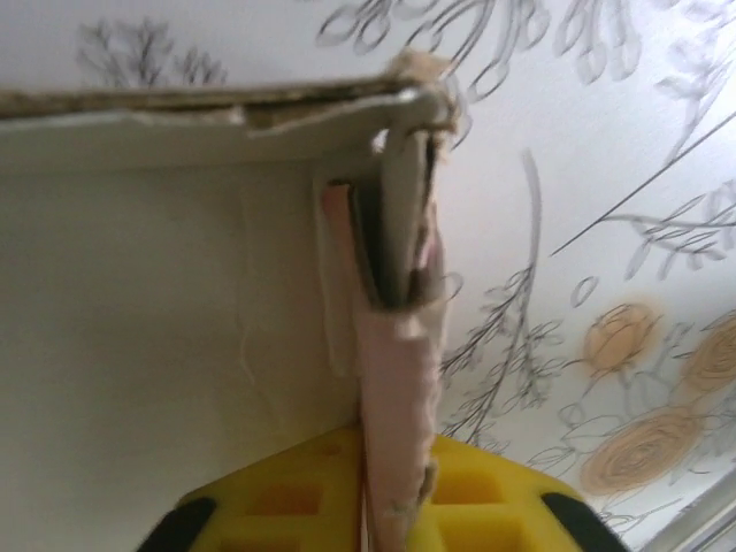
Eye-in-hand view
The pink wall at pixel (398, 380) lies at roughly 5.6 centimetres from the camera.
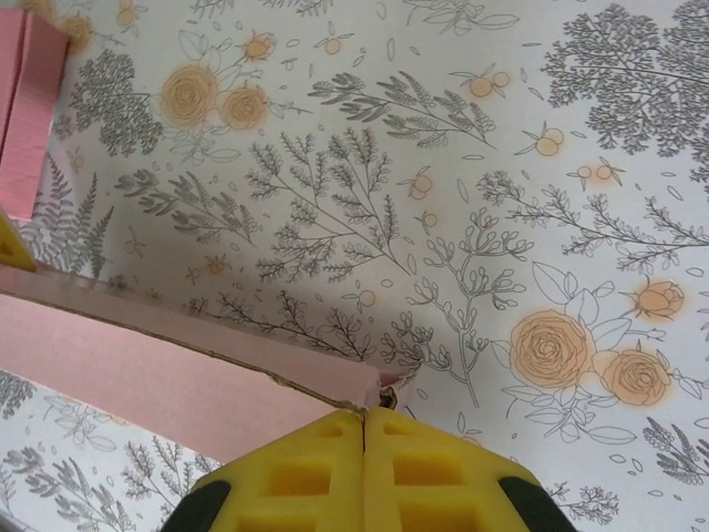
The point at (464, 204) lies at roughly 23.1 centimetres from the camera.
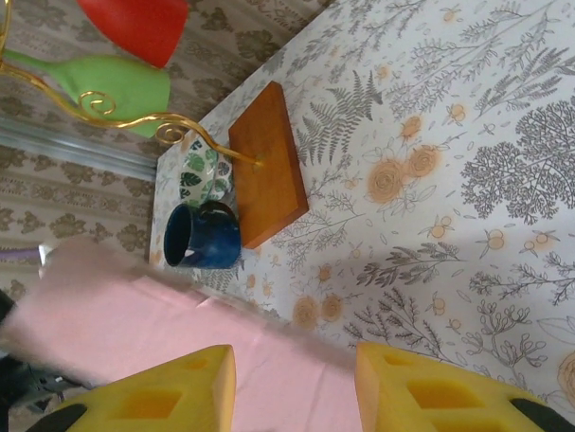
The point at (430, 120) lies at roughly 33.9 centimetres from the camera.
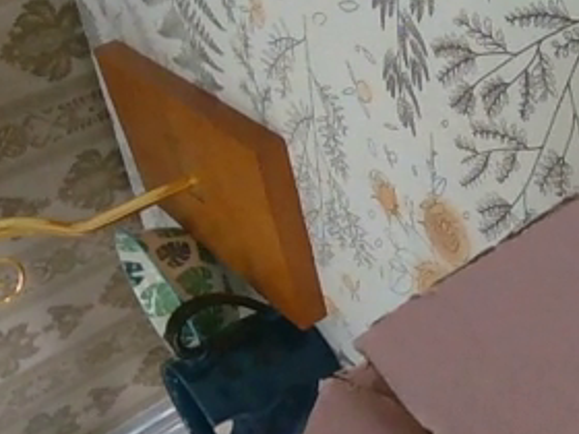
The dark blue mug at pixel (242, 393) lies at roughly 46.9 centimetres from the camera.
